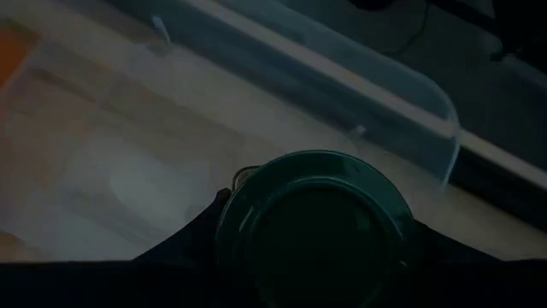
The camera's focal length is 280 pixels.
Input: If you measured straight from the surface at (323, 287) to the surface at (79, 44) with a ruler, what would you get?
A: 2.7 inches
B: 5.9 inches
C: 4.0 inches
D: 8.9 inches
Output: D
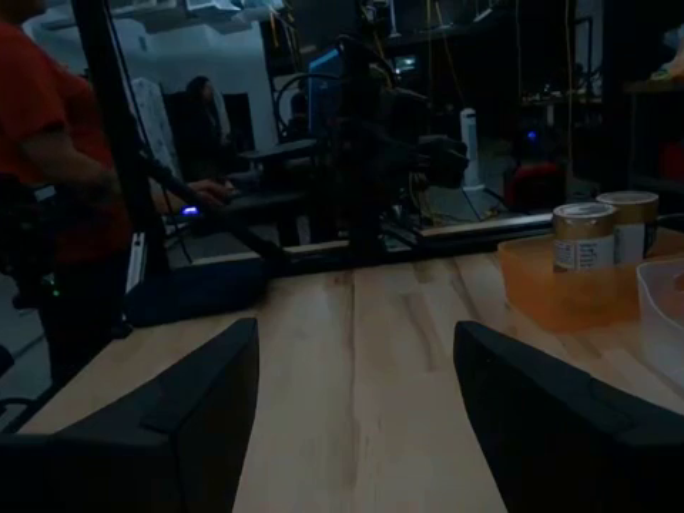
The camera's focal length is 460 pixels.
Input: If you measured straight from the surface at (543, 83) to the surface at (671, 40) with a ruler, what would you get?
A: 40.2 inches
B: 64.4 inches
Output: B
